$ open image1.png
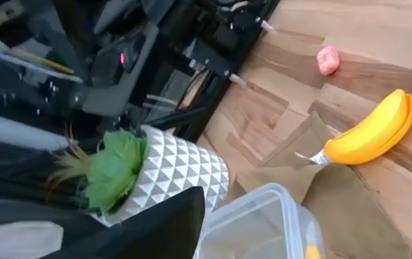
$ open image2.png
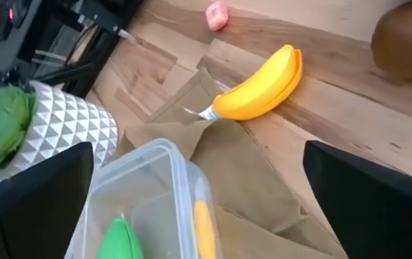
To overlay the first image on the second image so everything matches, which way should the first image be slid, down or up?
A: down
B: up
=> B
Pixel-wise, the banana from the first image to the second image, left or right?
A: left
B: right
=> A
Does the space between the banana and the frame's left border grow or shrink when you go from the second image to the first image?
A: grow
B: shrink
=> A
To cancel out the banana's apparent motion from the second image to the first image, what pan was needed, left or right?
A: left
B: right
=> B
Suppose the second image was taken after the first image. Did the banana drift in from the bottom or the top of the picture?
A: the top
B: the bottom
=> B
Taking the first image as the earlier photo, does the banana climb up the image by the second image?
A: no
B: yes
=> B
